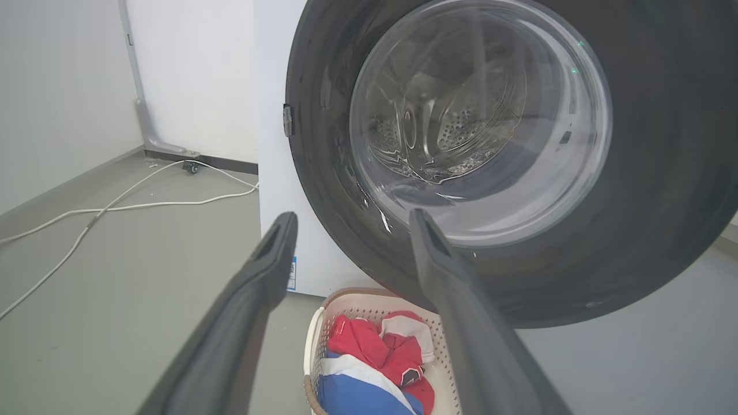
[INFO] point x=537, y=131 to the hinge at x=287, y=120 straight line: 15.6 in
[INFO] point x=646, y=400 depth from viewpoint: 22.8 in
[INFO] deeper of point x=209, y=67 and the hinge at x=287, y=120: Point x=209, y=67
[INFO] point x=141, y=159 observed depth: 44.9 in
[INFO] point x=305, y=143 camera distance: 17.3 in
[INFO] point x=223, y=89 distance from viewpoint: 40.2 in
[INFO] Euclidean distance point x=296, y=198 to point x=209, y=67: 30.4 in
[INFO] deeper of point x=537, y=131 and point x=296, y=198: Point x=296, y=198
